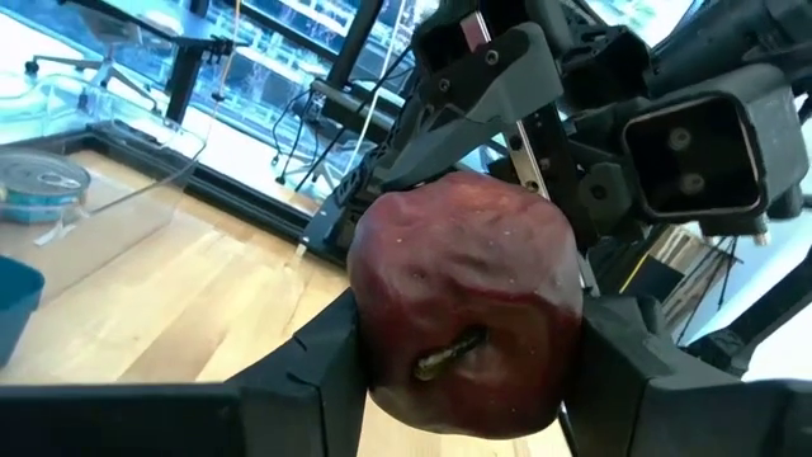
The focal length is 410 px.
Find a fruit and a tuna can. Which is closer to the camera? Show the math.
Fruit: at (463, 255), depth ≈ 8.2 cm
Tuna can: at (43, 182), depth ≈ 42.1 cm
Compare the depths: 8.2 < 42.1
Answer: fruit
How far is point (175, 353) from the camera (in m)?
0.362
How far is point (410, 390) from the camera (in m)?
0.085
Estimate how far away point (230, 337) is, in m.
0.410
